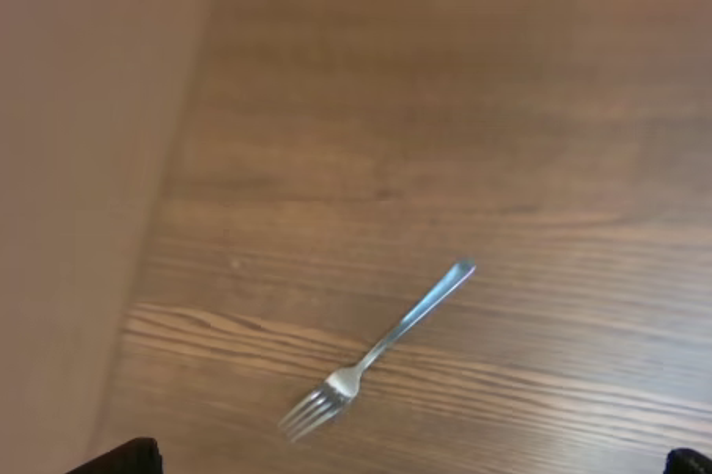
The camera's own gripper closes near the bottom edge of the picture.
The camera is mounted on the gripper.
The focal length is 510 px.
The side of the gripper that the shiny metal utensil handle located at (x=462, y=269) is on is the right.
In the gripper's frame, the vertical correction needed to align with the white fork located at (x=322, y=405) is 180 mm down.
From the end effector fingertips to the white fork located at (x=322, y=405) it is 303 mm.
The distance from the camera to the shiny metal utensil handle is 385 mm.
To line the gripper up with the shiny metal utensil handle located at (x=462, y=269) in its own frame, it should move 37 mm right and 88 mm down.
